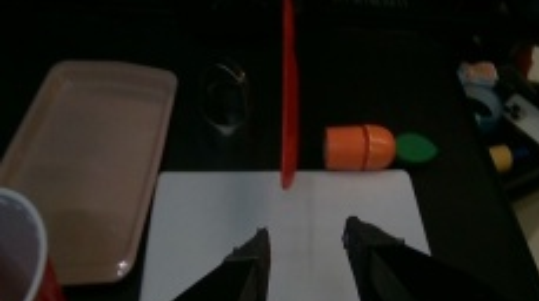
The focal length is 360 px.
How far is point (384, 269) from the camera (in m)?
0.103
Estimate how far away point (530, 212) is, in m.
0.742
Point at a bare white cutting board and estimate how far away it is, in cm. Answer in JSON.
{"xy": [198, 219], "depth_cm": 34.0}
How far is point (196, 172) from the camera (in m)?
0.365
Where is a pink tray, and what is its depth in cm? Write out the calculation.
Position in the image: (88, 149)
Edges: (8, 152), (152, 186)
Span in the image = √((152 − 8)² + (186 − 152)²) = 148 px
Physical span ≈ 14.2 cm
Distance from the camera = focal length × physical span / span in the image = 360 × 14.2 / 148 = 34.5 cm
